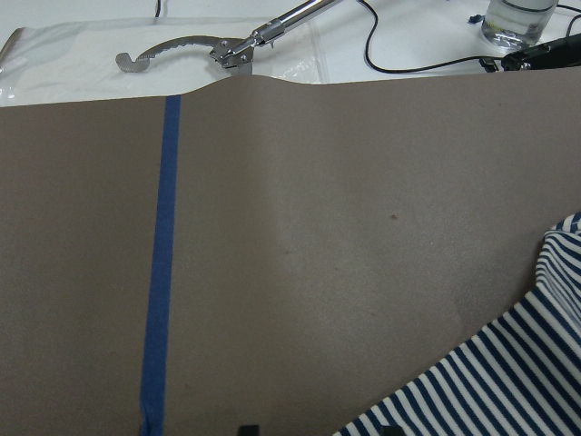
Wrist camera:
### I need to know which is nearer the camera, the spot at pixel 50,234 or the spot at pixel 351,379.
The spot at pixel 351,379.

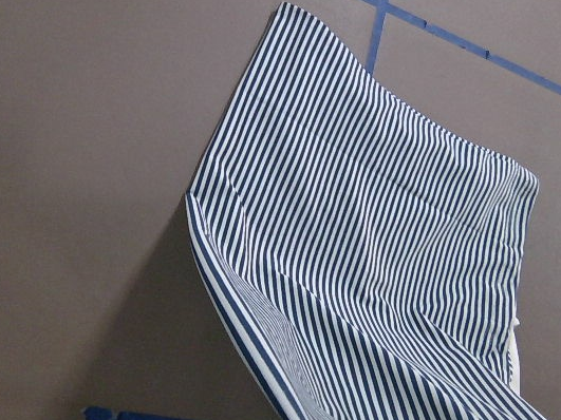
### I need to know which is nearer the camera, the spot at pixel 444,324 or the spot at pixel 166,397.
The spot at pixel 166,397.

